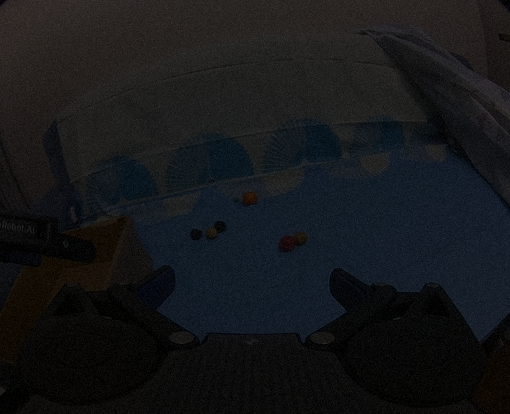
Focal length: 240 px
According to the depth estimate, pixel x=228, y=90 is 628 mm from the camera.
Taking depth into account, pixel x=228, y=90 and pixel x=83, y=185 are 549 mm apart.
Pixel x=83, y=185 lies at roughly 632 mm from the camera.
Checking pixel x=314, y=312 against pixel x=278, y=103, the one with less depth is pixel x=314, y=312.
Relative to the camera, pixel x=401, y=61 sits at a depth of 614 mm.
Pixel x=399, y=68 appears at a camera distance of 635 mm.
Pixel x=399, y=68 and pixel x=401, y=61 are 28 mm apart.
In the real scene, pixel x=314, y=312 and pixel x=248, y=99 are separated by 586 mm, point to point.
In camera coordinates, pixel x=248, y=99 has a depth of 644 mm.
